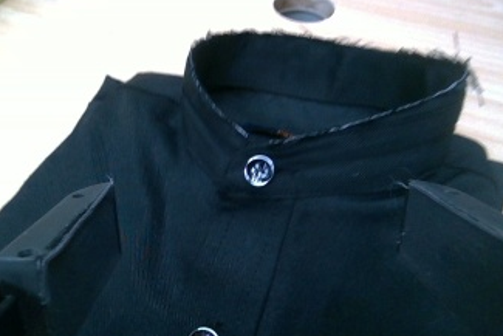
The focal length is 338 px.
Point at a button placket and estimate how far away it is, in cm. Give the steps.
Pixel: (257, 172)
Edge pixels: (258, 155), (258, 186)
Size in the image = 186 - 155 = 31 px
True size ~ 1.2 cm
Depth = focal length * true size / size in the image = 338 * 1.2 / 31 = 13.1 cm
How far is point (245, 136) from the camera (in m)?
0.123
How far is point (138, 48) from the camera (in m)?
0.242
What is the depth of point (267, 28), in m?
0.258
